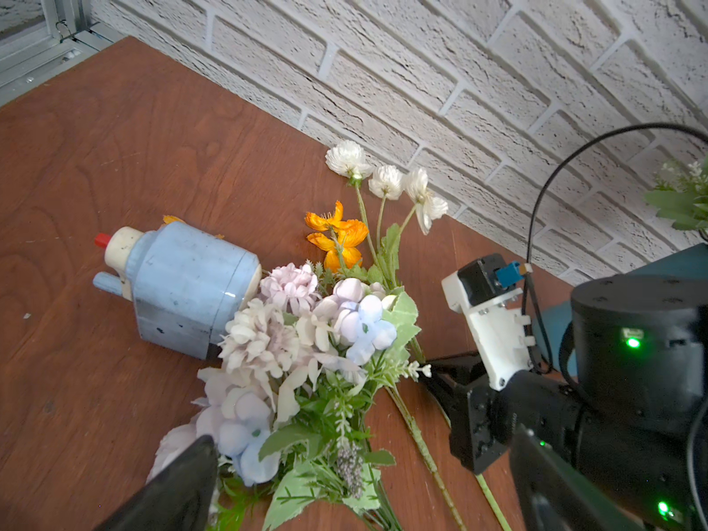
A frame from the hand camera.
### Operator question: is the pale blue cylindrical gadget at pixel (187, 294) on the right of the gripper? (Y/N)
N.

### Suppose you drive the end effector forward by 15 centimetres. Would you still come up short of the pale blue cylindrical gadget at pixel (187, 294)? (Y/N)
N.

